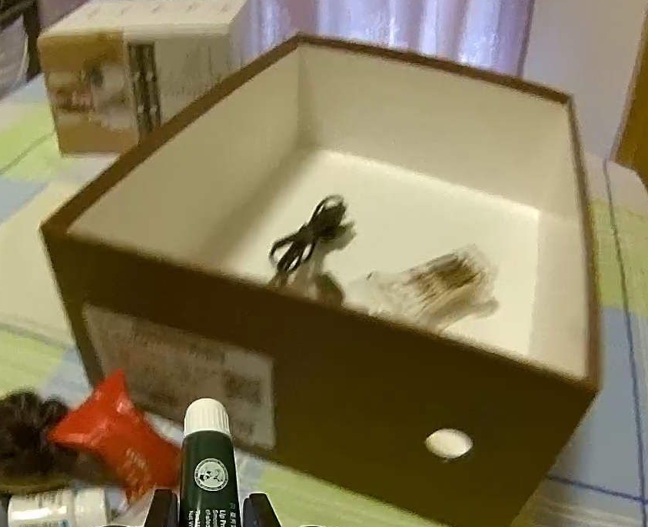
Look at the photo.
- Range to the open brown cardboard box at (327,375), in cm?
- About 23.2 centimetres.
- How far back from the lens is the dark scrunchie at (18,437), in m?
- About 0.241 metres.
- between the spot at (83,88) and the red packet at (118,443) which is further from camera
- The spot at (83,88).
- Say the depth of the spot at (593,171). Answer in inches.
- About 23.8 inches.
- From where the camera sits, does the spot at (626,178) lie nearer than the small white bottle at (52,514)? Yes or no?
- No.
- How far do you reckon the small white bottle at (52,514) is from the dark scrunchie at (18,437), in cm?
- About 4.5 centimetres.
